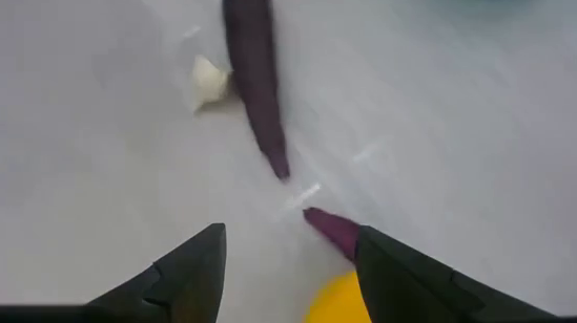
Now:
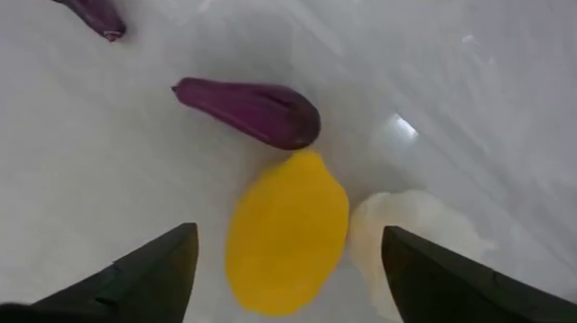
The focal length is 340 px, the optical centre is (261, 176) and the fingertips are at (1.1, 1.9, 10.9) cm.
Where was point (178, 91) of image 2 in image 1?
[306, 212]
